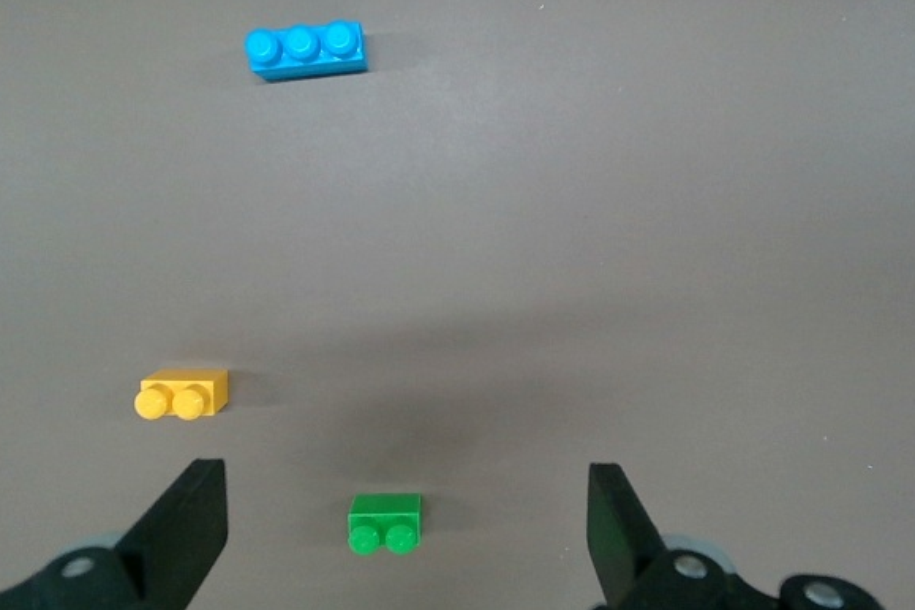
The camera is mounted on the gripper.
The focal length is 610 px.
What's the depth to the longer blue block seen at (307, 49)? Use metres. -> about 0.492 m
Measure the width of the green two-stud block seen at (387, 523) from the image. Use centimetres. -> about 6.3 cm
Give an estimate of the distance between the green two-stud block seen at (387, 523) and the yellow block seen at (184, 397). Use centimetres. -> about 20.5 cm
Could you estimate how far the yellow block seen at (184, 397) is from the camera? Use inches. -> about 20.1 in
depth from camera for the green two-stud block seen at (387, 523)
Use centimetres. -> about 53.1 cm
